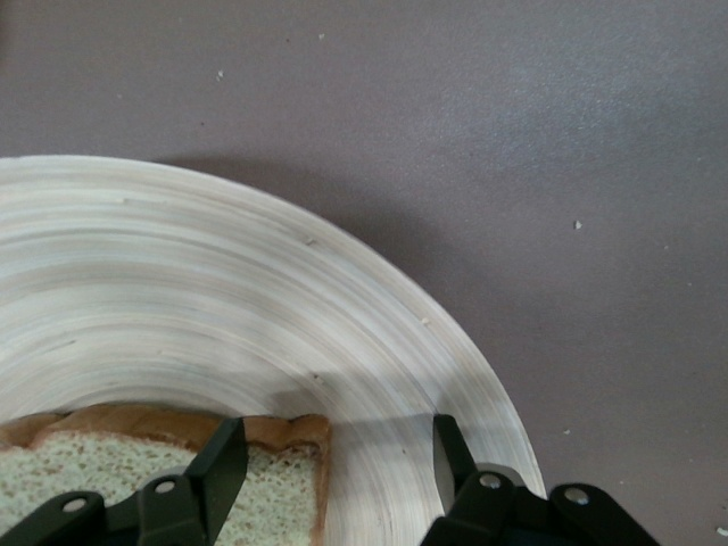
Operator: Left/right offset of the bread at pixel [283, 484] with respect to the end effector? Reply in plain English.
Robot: 0.020 m to the left to line up with the bread at pixel [283, 484].
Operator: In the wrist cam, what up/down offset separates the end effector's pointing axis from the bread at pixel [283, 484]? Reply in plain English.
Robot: Looks like 0.016 m down.
